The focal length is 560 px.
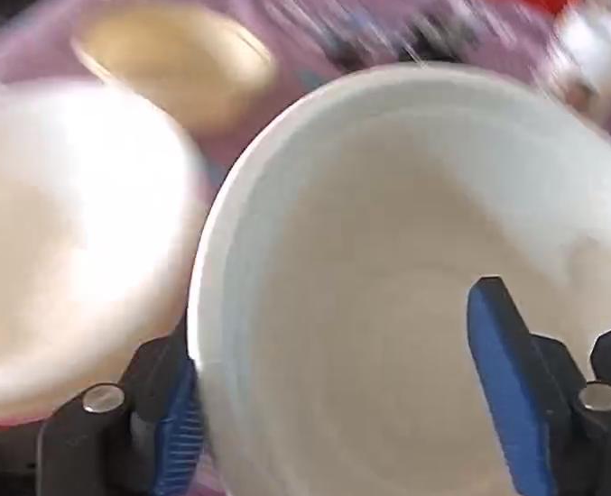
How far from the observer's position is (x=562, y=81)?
505 millimetres

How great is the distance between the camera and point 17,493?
2.92 inches

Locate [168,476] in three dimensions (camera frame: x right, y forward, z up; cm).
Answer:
(-2.1, 7.9, -3.6)

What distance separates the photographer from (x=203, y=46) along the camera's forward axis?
1.444 ft

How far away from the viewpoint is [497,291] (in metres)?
0.11

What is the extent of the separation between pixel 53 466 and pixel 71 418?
0.45 inches

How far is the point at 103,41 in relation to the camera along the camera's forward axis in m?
0.38

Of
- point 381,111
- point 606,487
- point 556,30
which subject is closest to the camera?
point 606,487

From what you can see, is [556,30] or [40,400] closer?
[40,400]

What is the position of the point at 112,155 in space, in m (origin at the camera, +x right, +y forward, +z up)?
(-0.085, 0.232, 0.038)

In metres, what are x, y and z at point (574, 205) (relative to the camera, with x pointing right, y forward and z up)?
(0.087, 0.165, 0.012)

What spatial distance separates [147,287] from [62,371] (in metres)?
0.04

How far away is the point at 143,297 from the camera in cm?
17.5

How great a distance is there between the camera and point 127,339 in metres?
0.17

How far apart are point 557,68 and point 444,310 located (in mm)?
451

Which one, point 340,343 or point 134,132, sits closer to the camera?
point 340,343

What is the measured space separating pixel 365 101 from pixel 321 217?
0.105 feet

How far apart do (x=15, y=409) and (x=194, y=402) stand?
9.7 cm

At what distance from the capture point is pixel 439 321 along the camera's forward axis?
165 mm

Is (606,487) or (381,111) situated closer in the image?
(606,487)

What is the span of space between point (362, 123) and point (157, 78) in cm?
34.2

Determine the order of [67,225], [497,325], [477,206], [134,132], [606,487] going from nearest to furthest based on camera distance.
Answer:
[606,487], [497,325], [477,206], [134,132], [67,225]

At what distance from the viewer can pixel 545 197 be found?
0.546ft
